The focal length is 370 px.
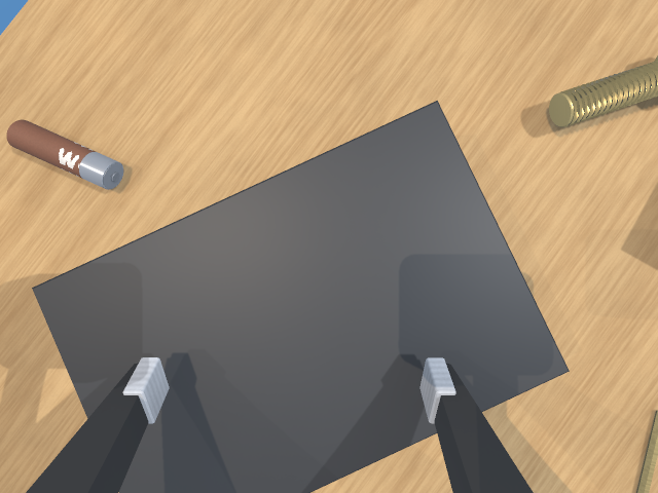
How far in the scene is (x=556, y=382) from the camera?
178 millimetres

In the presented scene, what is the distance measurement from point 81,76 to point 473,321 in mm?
216

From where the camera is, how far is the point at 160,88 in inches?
7.30

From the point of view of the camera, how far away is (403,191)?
141 millimetres

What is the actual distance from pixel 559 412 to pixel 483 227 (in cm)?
10.7

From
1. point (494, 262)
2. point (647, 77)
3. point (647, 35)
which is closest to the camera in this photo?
point (494, 262)

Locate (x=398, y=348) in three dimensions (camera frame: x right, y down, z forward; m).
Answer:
(0.026, 0.038, 0.139)

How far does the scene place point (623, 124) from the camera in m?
0.18

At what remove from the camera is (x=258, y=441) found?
0.14m

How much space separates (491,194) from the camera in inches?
7.15

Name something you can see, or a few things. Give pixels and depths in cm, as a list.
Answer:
- battery [65,154]: 17.0 cm
- bolt [605,95]: 16.3 cm
- box [307,316]: 13.9 cm

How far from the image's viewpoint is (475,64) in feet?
0.60

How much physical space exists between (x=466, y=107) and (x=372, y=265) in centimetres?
10.1

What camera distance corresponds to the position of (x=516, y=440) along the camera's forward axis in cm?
17.7

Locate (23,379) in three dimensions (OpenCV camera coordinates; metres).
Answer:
(-0.149, 0.065, 0.181)

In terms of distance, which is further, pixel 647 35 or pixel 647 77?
pixel 647 35

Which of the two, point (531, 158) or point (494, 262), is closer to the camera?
point (494, 262)

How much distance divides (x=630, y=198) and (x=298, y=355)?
0.18 m
